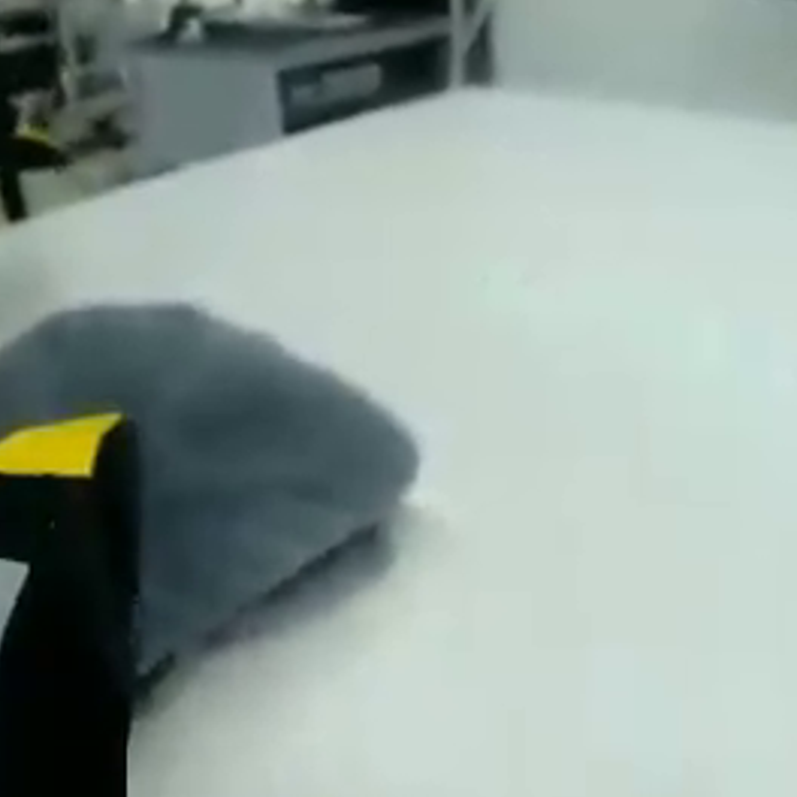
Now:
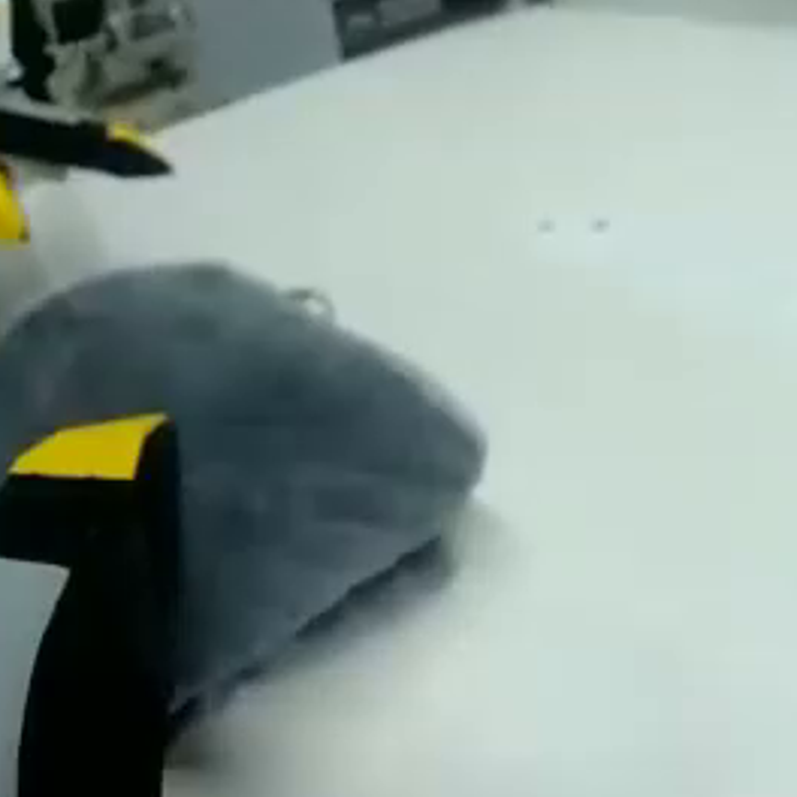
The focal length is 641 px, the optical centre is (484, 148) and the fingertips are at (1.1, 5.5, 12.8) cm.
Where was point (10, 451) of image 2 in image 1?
out of view
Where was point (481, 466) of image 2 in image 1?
[418, 469]
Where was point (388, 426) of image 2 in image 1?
[337, 426]
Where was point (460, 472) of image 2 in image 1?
[400, 465]
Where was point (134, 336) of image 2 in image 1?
[89, 357]
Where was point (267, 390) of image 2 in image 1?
[218, 396]
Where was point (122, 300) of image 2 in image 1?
[77, 329]
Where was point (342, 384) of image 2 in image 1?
[290, 393]
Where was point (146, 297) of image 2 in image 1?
[101, 326]
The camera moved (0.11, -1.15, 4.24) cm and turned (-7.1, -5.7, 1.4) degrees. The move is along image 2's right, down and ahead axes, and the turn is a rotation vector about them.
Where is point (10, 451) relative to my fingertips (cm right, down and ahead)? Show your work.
Match in image 1: out of view, so can't triangulate
Estimated depth ≈ 16.8 cm
Right of the camera ≈ -17.5 cm
Down from the camera ≈ 11.2 cm
Offset = (right, down, depth) - fingertips = (-17.5, 11.2, 16.8) - (1.1, 5.5, 12.8) = (-18.6, 5.7, 4.0) cm
Between the fingers? no
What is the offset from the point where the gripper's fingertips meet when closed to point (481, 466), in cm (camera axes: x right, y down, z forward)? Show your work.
Match in image 1: (418, 469)
Lens distortion: large, but it has little effect on this depth
Corrected for the turn = (418, 469) rotated by (7.1, 5.7, -1.4) degrees = (490, 374)
Disparity in y = 374 - 466 = -92 px
Pixels from centre = 374 - 148 = 226 px
Depth = (focal length · move down - pixels from centre · move ahead) / disparity = (641 · (-1.15) - 226 · 4.24) / (-92) = (-737.15 - 958.24) / (-92) = -1695.39 / (-92) = 18.4 cm
Right of the camera ≈ -0.1 cm
Down from the camera ≈ 10.0 cm
Offset = (right, down, depth) - fingertips = (-0.1, 10.0, 18.4) - (1.1, 5.5, 12.8) = (-1.2, 4.5, 5.6) cm
Between the fingers? no
